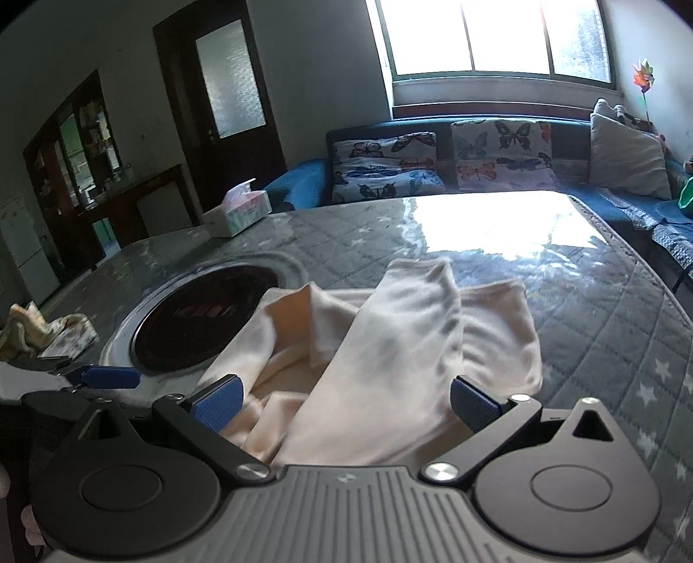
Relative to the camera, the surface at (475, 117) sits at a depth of 1.63 metres.
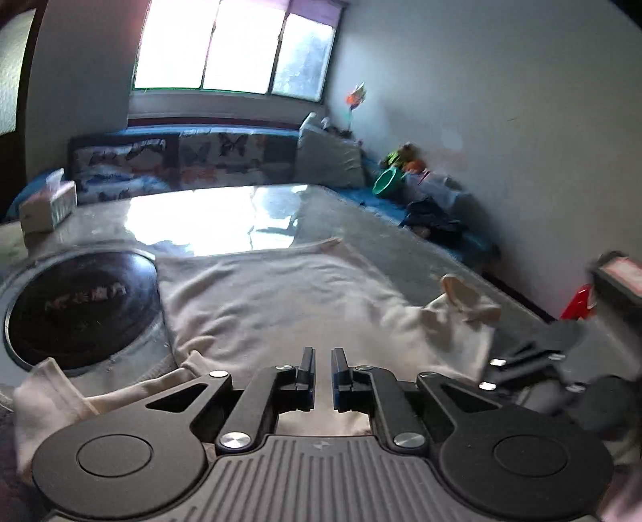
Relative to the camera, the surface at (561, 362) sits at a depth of 0.16 metres.
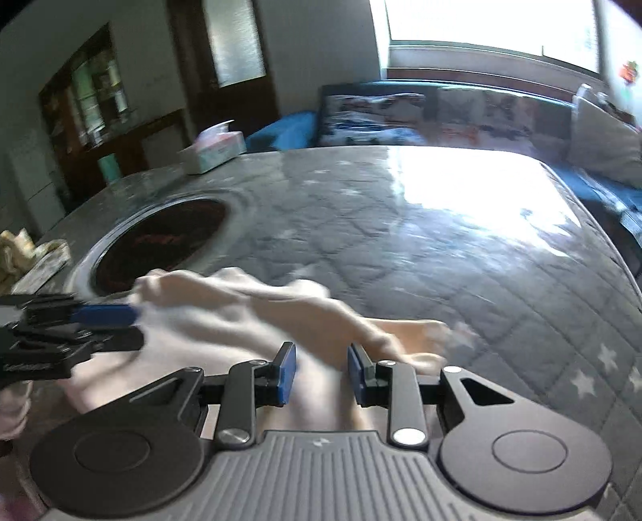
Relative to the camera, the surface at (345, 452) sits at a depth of 0.05 metres.
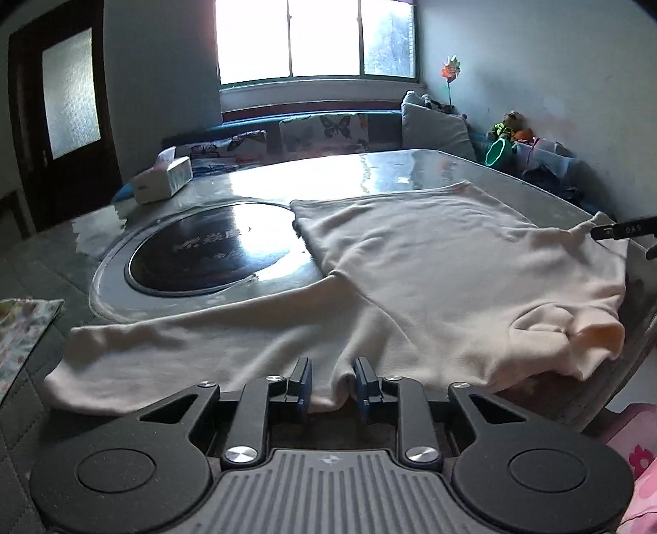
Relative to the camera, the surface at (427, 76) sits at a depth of 2.66 metres.
